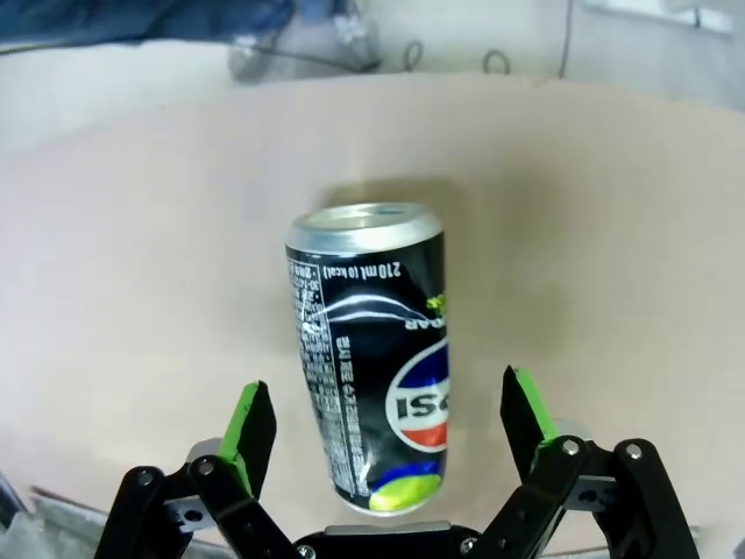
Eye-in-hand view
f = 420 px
Looking at the can, how wide is it?
(A) 4.7 centimeters
(B) 15.7 centimeters
(C) 7.1 centimeters
(D) 10.5 centimeters
(A)
Estimate the camera's range to the can.
(A) 11.9 centimeters
(B) 20.3 centimeters
(C) 59.0 centimeters
(D) 34.6 centimeters
(A)
